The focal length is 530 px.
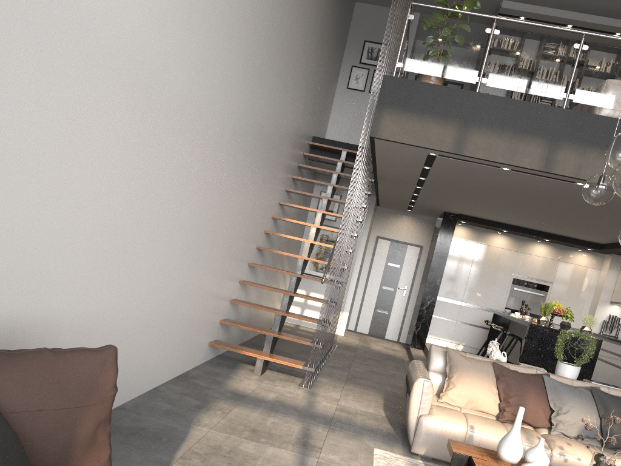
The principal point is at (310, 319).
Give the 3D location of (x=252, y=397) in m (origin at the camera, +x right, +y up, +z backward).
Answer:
(-0.53, -0.71, -4.85)

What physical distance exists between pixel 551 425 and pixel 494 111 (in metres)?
2.96

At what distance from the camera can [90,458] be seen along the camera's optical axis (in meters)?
1.87

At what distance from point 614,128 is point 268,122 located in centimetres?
347

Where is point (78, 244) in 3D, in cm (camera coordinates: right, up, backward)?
(-126, 41, -289)

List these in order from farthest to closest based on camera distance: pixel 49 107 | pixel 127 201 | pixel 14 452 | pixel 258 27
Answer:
pixel 258 27 → pixel 127 201 → pixel 49 107 → pixel 14 452

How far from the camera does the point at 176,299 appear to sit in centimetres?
448

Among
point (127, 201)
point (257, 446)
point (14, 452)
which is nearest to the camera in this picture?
point (14, 452)

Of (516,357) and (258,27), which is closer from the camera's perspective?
(258,27)

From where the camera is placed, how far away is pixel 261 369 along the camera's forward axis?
5.64m

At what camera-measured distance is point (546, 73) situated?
5.08 meters

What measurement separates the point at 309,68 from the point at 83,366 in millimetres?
6537

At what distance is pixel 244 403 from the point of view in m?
4.62

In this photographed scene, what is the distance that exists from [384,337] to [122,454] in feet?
28.0

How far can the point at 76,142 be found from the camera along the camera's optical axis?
2657 mm

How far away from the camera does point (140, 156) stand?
3.31 m

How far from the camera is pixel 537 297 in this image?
31.9 ft

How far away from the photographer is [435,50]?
205 inches

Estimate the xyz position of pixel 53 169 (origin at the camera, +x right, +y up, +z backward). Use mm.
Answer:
(-1227, 714, -2529)

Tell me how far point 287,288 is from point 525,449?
6201 millimetres

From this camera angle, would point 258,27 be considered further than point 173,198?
Yes

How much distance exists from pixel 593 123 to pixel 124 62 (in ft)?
14.0

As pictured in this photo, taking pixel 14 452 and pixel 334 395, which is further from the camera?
pixel 334 395
